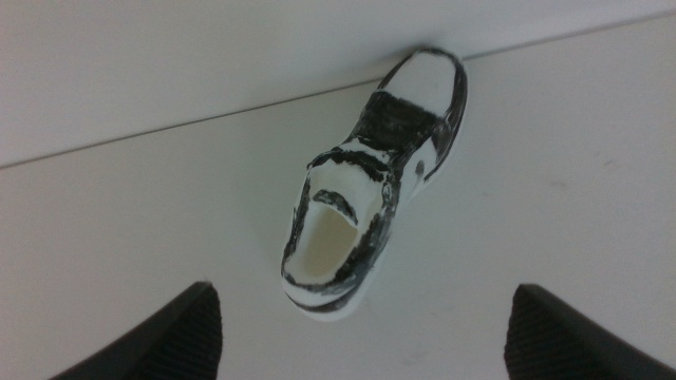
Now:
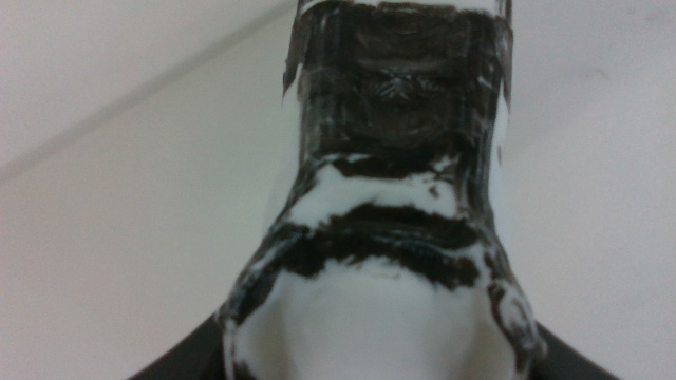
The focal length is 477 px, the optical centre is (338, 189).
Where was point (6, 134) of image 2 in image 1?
[207, 109]
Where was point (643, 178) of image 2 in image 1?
[571, 265]
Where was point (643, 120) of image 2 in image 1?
[586, 230]
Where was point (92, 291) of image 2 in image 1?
[224, 215]
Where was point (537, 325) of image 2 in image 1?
on the gripper
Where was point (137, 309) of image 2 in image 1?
[246, 234]
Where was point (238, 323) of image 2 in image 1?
on the gripper
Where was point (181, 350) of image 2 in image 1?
on the gripper
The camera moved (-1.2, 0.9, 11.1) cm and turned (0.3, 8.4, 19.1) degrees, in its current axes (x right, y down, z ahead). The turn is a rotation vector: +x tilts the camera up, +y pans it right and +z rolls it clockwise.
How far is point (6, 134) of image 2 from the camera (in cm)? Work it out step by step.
Match in image 1: (207, 109)
Lens distortion: small
With the camera's turn undone = (207, 109) rotated by (-0.3, -8.4, -19.1) degrees = (109, 169)
Parallax in x = 109 - 6 = 103 px
Pixels from centre = 109 - 338 = -229 px
Depth = (focal length × move right - pixels from centre × move ahead) / parallax = (477 × (-1.2) - (-229) × 11.1) / 103 = (-572.4 - (-2541.9)) / 103 = 1969.5 / 103 = 19.1 cm
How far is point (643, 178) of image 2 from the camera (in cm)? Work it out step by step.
Match in image 1: (571, 265)
Lens distortion: small
With the camera's turn undone = (571, 265) rotated by (-0.3, -8.4, -19.1) degrees = (502, 198)
Parallax in x = 502 - 643 = -141 px
Pixels from centre = 502 - 338 = 164 px
Depth = (focal length × move right - pixels from centre × move ahead) / parallax = (477 × (-1.2) - 164 × 11.1) / (-141) = (-572.4 - 1820.4) / (-141) = -2392.8 / (-141) = 17.0 cm
